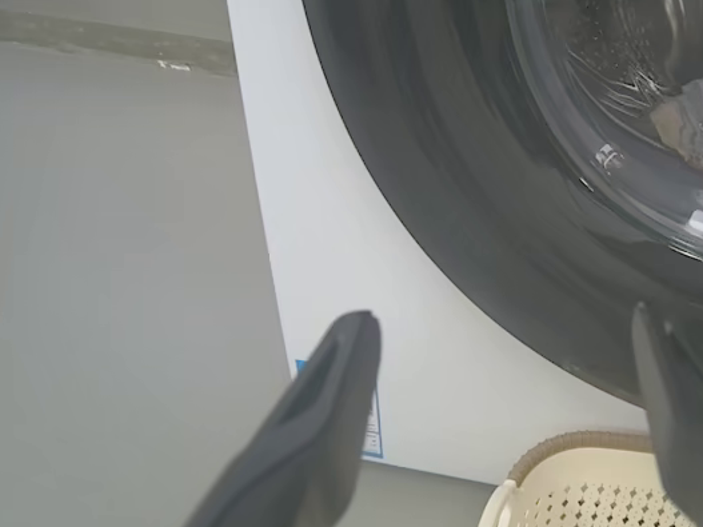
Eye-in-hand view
The spot at pixel x=0, y=58 is it farther from camera than the spot at pixel x=456, y=404? True or false? True
Checking: how far is the spot at pixel x=66, y=8 from my camera right now? 1238 mm
Tell me which of the spot at pixel x=98, y=76 and the spot at pixel x=88, y=462 sits nearer to the lens. The spot at pixel x=88, y=462
Depth estimate for the spot at pixel x=566, y=404, please. 486 mm
Tell me how far it is between the spot at pixel x=88, y=462 and the spot at pixel x=566, y=404. 426 mm
